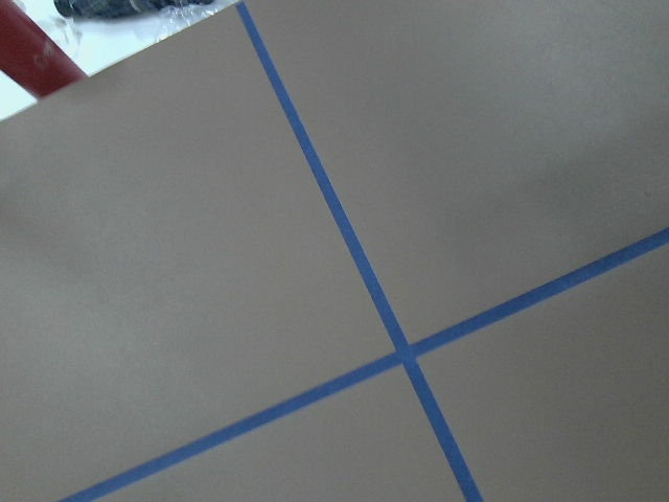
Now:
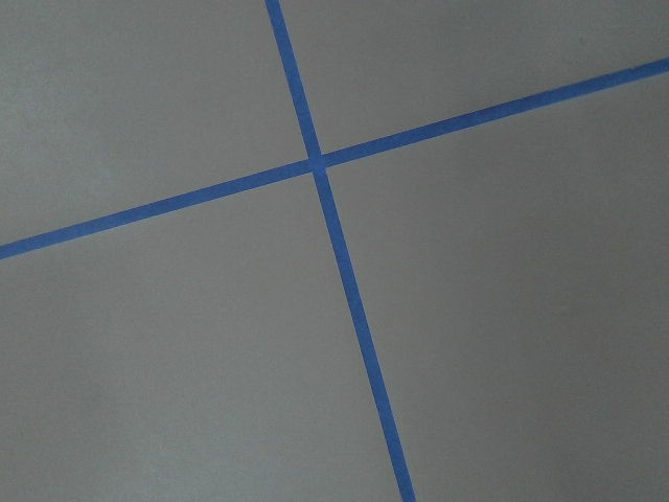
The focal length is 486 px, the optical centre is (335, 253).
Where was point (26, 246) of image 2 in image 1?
[123, 480]
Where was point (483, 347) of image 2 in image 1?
out of view
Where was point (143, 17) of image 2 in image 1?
[230, 246]
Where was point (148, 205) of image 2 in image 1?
[242, 421]
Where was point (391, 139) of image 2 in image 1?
[477, 319]
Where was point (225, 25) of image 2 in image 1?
[301, 241]
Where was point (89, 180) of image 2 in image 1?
[184, 403]
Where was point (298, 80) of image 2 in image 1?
[374, 277]
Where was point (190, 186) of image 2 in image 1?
[282, 396]
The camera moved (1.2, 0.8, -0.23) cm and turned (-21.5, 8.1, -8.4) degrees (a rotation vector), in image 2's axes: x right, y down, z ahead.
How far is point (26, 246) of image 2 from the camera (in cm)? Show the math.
Match in image 1: (123, 480)
Lens distortion: small
With the camera's turn undone = (123, 480) rotated by (21.5, -8.1, 8.4) degrees = (40, 255)
Shift in x = 40 − 26 = 14 px
Pixels from centre = 40 − 335 = -295 px
Depth = (focal length × move right − pixels from centre × move ahead) ÷ shift = (486 × 1.2 − (-295) × (-0.23)) ÷ 14 = (583.2 − 67.85) ÷ 14 = 515.35 ÷ 14 = 36.8 cm
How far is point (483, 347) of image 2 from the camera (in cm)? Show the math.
Match in image 1: out of view, so can't triangulate
Depth ≈ 35.4 cm
